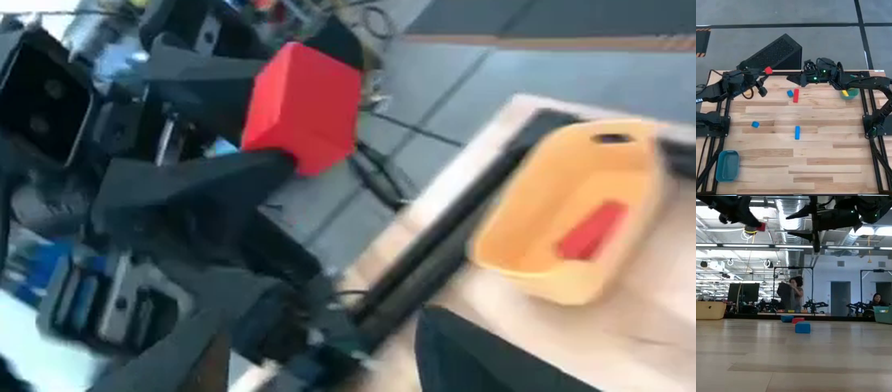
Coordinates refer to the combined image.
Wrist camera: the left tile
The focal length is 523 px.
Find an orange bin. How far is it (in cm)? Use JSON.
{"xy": [574, 223], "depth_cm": 46.8}
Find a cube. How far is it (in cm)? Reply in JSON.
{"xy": [302, 105], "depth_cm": 16.8}
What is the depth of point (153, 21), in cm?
25.0
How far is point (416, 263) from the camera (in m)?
0.59
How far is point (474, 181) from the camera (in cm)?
60.3
